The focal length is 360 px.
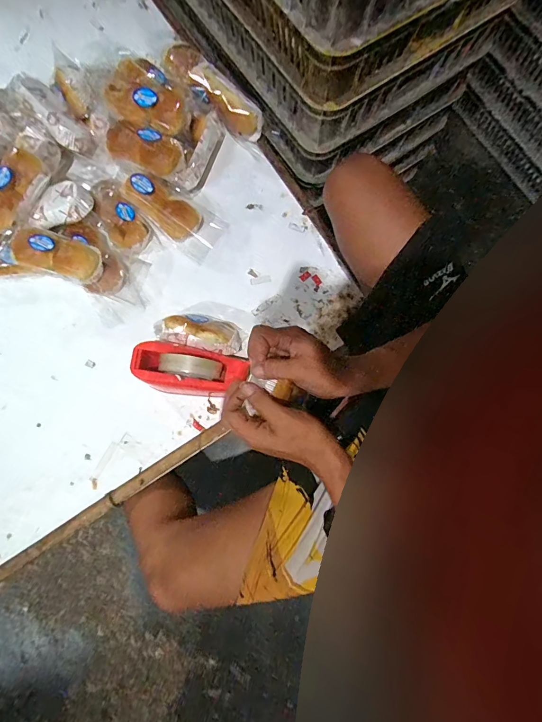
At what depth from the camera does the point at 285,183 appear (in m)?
0.694

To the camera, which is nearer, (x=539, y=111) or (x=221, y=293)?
(x=221, y=293)

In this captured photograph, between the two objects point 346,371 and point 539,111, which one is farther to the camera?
point 539,111

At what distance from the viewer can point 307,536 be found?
0.491m

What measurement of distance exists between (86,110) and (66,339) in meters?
0.405

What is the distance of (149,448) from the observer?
62.7 cm

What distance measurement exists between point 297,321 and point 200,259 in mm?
210

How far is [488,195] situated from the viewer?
3.263 feet

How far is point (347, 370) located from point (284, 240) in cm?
36.2

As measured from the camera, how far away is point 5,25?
0.766 m

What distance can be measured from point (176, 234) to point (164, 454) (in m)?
0.389

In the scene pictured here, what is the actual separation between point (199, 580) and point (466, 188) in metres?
1.116

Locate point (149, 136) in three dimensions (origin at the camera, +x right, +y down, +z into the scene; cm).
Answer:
(-20.2, -37.2, 60.1)

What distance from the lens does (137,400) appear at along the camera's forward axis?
640mm

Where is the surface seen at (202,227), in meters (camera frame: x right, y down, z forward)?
(-0.125, -0.244, 0.663)

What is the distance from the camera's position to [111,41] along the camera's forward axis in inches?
29.77

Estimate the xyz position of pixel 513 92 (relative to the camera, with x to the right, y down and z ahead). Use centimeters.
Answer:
(56.4, -62.6, 84.4)

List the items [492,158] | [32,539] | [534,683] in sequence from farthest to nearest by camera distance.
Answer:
[492,158] > [32,539] > [534,683]

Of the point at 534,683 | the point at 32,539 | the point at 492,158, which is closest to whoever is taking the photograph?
the point at 534,683

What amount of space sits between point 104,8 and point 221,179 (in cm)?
50.4

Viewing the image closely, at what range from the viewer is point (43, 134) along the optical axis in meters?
0.646

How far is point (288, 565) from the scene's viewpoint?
49.0cm
